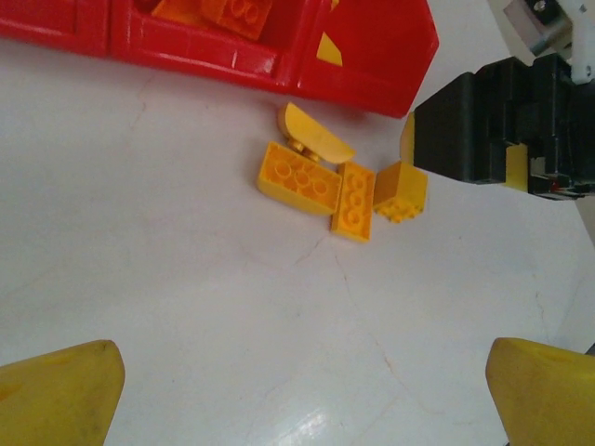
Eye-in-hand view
d(point 155,248, point 333,311) (meters) ... 0.134
lens-to-point 25,147 distance (meters) ... 0.202
true distance point 190,345 to point 390,331 (meters) ... 0.161
estimated depth of point 259,394 (meters) ... 0.230
nearer the camera, point 90,186 or point 390,331 ... point 90,186
camera range to point 155,248 (meters) ... 0.222
distance from camera to point 333,311 (meters) ... 0.273
measured distance point 25,147 to point 90,186 (meters) ... 0.038
